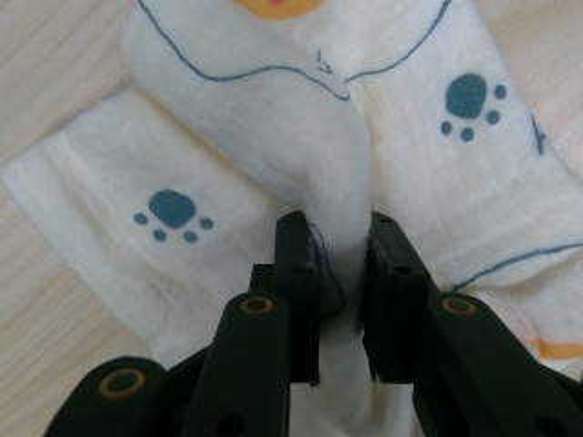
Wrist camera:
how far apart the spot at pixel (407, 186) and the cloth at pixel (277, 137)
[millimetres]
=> 32 mm
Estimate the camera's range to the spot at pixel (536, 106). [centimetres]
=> 10.5 cm
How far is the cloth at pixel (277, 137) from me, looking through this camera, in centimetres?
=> 8.8 cm
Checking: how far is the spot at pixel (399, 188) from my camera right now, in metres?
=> 0.091 m
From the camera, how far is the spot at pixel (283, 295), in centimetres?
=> 7.6 cm
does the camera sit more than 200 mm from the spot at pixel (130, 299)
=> nope
